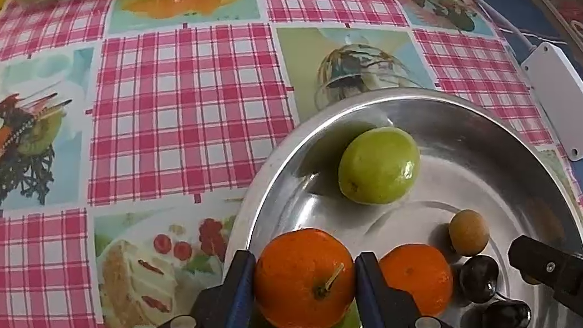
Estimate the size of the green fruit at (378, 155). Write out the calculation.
Physical size ~ 4.0 cm
Edges: (378, 127), (378, 204)
Apparent size = 204 - 127 = 77 px
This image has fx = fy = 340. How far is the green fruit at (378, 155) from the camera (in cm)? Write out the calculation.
Depth = focal length * physical size / apparent size = 340 * 4.0 / 77 = 17.7 cm
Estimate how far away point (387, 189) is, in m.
0.167
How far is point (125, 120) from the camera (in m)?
0.183
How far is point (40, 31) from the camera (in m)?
0.196
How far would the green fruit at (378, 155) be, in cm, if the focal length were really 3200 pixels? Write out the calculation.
Depth = focal length * physical size / apparent size = 3200 * 4.0 / 77 = 166.2 cm
